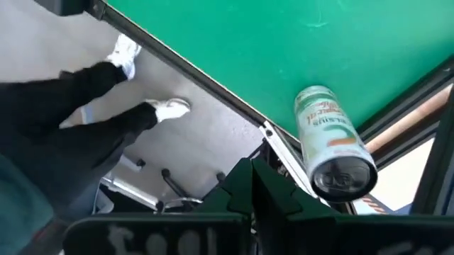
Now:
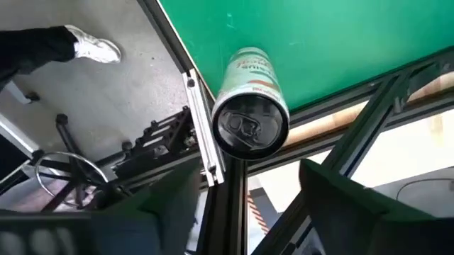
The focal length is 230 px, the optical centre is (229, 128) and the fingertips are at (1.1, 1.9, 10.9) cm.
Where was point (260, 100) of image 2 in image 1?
[344, 159]
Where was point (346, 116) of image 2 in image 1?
[432, 104]
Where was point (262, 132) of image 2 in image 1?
[354, 179]
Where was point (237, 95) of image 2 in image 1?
[323, 162]
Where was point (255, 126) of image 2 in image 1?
[346, 178]
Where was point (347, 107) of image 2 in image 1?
[430, 97]
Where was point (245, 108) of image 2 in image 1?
[333, 167]
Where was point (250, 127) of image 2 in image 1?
[343, 180]
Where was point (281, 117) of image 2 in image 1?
[367, 165]
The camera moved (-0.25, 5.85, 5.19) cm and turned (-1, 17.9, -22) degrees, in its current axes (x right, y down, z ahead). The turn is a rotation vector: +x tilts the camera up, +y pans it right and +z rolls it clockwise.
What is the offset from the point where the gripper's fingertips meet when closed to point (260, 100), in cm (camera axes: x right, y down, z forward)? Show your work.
Same point in image 1: (344, 159)
Lens distortion: small
Corrected for the turn = (344, 159) rotated by (1, -17.9, 22) degrees = (249, 177)
Shift in y = 177 - 100 = 77 px
Pixels from centre = 177 - 128 = 49 px
Depth = (focal length * move down - pixels from centre * move ahead) / shift = (230 * 5.85 - 49 * 5.19) / 77 = (1345.5 - 254.31) / 77 = 1091.19 / 77 = 14.2 cm
Right of the camera = (x - centre x) * depth / focal length = (260 - 229) * 14.2 / 230 = 1.9 cm
Down from the camera = (y - centre y) * depth / focal length = (100 - 128) * 14.2 / 230 = -1.7 cm
From the fingertips = (right, down, depth) - fingertips = (1.9, -1.7, 14.2) - (1.1, 1.9, 10.9) = (0.8, -3.6, 3.3) cm
Would the fingertips close on that exact spot? no
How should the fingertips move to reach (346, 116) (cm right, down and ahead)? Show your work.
Same point in image 1: (432, 104)
Lens distortion: small
Corrected for the turn = (432, 104) rotated by (1, -17.9, 22) degrees = (327, 156)
Shift in y = 156 - 116 = 40 px
Pixels from centre = 156 - 128 = 28 px
Depth = (focal length * move down - pixels from centre * move ahead) / shift = (230 * 5.85 - 28 * 5.19) / 40 = (1345.5 - 145.32) / 40 = 1200.18 / 40 = 30.0 cm
Right of the camera = (x - centre x) * depth / focal length = (346 - 229) * 30.0 / 230 = 15.3 cm
Down from the camera = (y - centre y) * depth / focal length = (116 - 128) * 30.0 / 230 = -1.6 cm
From the fingertips = (right, down, depth) - fingertips = (15.3, -1.6, 30.0) - (1.1, 1.9, 10.9) = (14.2, -3.5, 19.1) cm
Would the fingertips close on that exact spot? no
